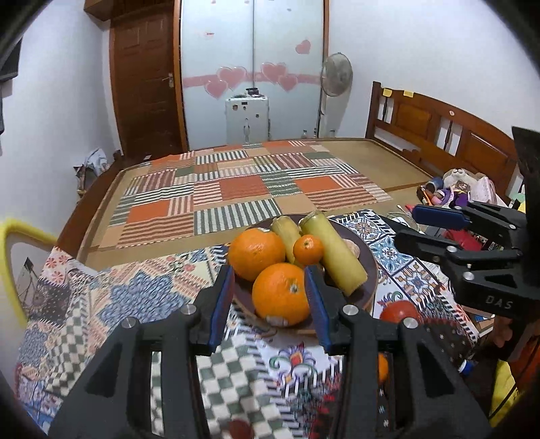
Between pixel (339, 47) and pixel (271, 144), the greater distance from the camera belongs to pixel (339, 47).
Between pixel (313, 137) and pixel (321, 372), the one that lies farther from the camera is pixel (313, 137).
The distance between the lens and pixel (359, 52) is 1.28 m.
Pixel (351, 51) is at a depth of 1.36 m.
By my estimate, pixel (198, 274) is 0.27 m from the camera.
